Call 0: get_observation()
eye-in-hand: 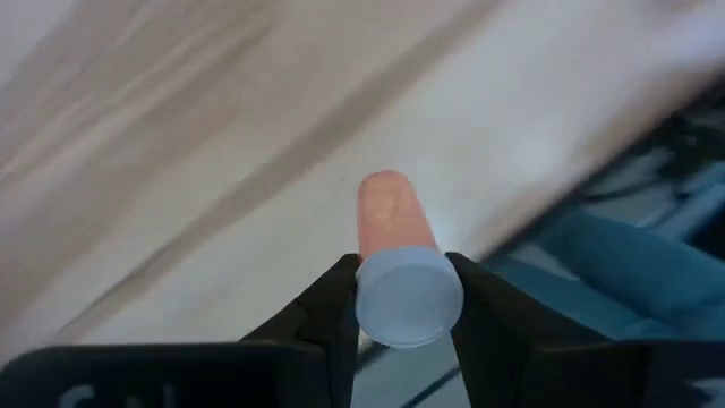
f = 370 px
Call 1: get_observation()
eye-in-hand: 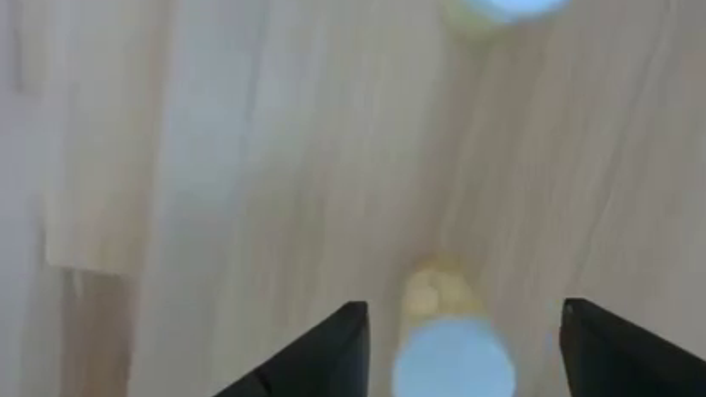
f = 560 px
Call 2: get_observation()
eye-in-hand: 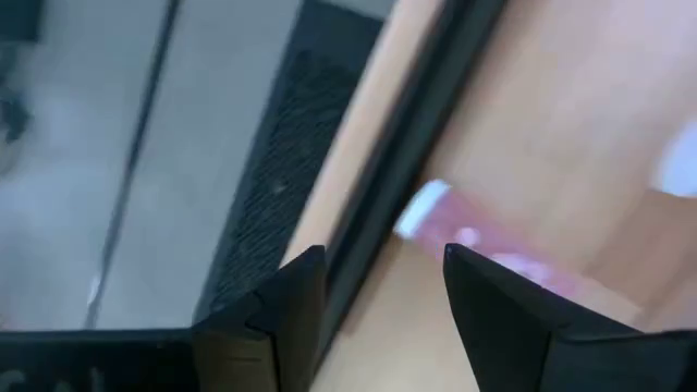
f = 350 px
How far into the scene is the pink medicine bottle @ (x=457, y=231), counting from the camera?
154 millimetres

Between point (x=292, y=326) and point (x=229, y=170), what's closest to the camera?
Point (x=292, y=326)

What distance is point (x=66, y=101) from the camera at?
1750 millimetres

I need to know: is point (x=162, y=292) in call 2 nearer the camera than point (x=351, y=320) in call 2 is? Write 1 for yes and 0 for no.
0

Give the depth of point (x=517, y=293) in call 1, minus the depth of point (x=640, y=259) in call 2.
45 millimetres

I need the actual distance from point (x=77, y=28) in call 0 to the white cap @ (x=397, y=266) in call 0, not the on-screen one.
144 millimetres

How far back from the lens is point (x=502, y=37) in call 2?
142 millimetres

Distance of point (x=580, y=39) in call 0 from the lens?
199 millimetres

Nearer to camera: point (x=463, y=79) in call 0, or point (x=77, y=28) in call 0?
Point (x=77, y=28) in call 0

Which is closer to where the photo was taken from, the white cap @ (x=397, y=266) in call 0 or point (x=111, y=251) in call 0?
The white cap @ (x=397, y=266) in call 0

